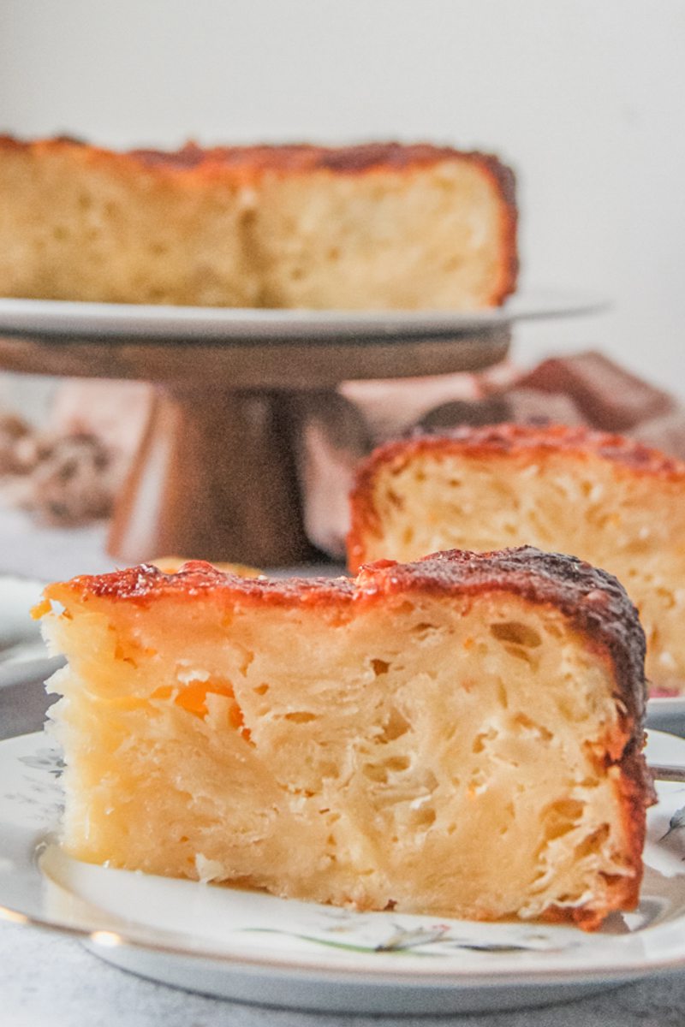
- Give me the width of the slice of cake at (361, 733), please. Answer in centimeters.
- 6.3 cm.
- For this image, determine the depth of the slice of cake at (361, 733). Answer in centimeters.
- 40.3 cm.
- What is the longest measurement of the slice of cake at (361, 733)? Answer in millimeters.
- 110 mm.
